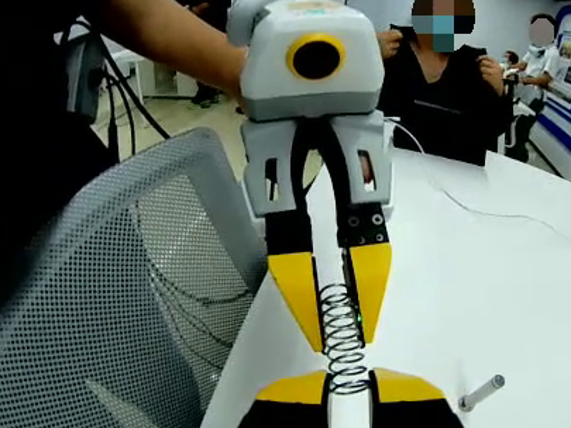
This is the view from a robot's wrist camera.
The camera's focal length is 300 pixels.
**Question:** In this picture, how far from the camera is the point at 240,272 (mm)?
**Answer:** 336 millimeters

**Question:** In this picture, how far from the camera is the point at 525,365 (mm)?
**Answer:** 206 millimeters

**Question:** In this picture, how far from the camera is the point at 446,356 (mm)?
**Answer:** 232 millimeters

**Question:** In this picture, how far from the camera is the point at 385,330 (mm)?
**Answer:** 262 millimeters

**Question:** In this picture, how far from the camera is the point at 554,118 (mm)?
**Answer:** 2558 millimeters

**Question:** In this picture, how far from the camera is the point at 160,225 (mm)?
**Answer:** 249 millimeters

